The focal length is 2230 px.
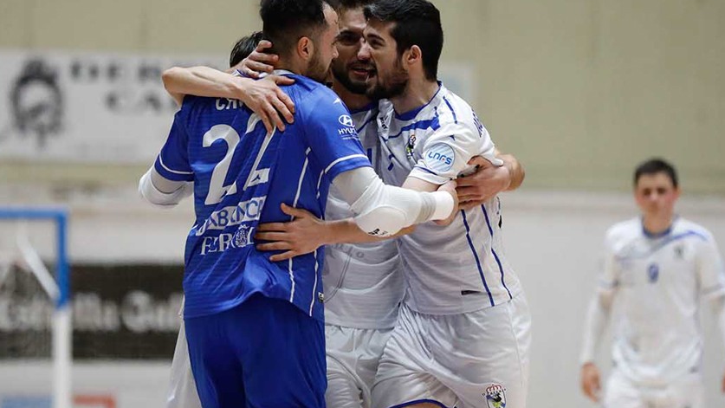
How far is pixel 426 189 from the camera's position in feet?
24.7

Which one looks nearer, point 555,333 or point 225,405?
point 225,405

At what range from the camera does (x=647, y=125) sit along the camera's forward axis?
2051 centimetres

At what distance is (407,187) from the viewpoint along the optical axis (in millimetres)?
7489

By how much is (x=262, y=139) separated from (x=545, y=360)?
1336cm

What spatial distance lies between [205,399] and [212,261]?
18.9 inches

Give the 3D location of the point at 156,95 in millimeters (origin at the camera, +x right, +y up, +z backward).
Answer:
(-1795, 943, -19431)

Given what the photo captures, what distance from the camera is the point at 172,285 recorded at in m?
19.7

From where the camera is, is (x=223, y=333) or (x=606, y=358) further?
(x=606, y=358)

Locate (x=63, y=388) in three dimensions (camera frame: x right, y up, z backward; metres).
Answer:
(-1.86, -1.15, -13.91)

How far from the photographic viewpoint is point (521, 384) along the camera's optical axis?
8.49 m

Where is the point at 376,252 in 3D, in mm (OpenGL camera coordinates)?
(54, -190, -8750)

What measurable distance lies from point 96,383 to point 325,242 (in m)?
12.4

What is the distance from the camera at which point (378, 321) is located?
28.6 ft

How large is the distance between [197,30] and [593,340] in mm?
5407

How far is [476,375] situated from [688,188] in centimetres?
1256

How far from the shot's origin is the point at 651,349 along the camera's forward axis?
15.9 m

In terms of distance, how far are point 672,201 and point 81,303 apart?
19.1 feet

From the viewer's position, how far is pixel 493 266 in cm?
847

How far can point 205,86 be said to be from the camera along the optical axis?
721 centimetres
